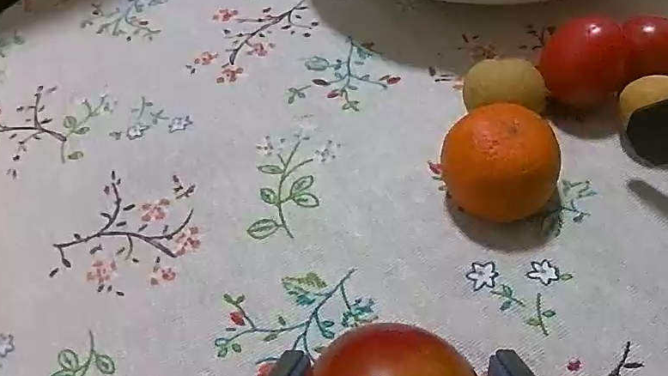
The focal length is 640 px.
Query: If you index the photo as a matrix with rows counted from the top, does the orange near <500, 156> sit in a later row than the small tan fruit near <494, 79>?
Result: yes
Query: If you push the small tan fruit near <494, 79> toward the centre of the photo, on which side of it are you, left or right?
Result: right
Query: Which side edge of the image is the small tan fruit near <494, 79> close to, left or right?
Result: right
